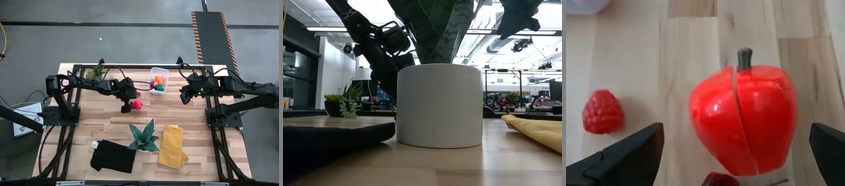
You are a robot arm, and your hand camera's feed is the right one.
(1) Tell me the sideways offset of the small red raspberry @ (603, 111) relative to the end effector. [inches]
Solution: left: 3.1 in
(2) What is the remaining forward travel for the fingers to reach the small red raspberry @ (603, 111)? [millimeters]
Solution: approximately 22 mm
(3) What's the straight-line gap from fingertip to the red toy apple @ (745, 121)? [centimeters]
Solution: approximately 1.0 cm
